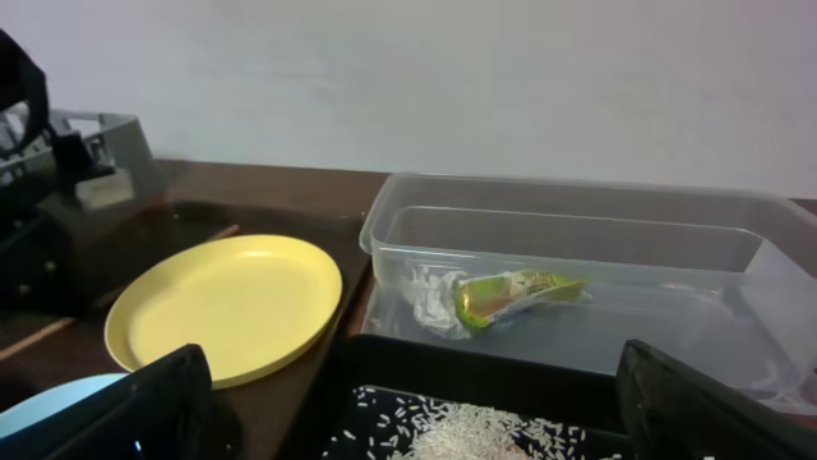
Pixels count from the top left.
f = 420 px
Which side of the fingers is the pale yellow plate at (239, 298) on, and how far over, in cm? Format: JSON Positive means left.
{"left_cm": 14.8}
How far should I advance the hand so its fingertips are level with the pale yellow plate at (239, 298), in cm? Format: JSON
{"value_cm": 23.5}
